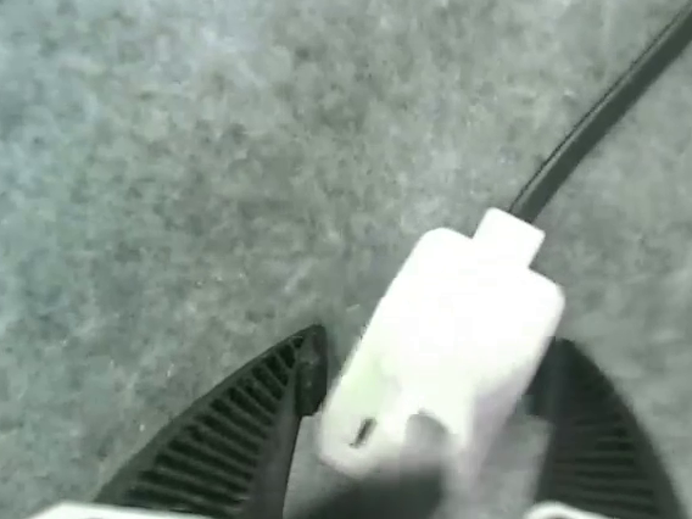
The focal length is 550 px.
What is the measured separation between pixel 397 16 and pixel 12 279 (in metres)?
0.111

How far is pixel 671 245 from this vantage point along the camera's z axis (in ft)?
0.399

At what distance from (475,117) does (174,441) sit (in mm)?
87

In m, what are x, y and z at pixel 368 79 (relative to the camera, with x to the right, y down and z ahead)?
(0.005, -0.039, 0.120)

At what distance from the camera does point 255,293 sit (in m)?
0.133

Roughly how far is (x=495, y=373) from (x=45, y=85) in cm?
11.9

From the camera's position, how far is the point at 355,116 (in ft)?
0.400

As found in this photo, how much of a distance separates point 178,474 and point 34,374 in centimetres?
7.8

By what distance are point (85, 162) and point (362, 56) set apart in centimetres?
6.8

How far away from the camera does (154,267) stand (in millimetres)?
134

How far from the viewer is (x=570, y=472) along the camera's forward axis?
0.289ft

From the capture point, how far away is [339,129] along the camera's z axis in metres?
0.123

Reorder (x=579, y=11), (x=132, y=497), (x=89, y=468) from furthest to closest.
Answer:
(x=89, y=468)
(x=579, y=11)
(x=132, y=497)

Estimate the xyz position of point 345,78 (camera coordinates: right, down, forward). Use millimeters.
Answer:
(0, -39, 120)

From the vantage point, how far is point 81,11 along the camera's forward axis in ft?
0.403

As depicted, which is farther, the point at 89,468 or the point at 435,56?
the point at 89,468

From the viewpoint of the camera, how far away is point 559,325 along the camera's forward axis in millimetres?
128

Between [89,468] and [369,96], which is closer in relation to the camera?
[369,96]

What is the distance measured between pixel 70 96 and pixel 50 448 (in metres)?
0.090

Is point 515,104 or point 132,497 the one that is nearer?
point 132,497

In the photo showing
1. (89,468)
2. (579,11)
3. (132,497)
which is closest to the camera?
(132,497)

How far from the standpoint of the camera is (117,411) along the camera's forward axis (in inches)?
5.62

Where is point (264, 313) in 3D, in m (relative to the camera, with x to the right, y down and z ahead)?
(-0.020, 0.013, 0.134)
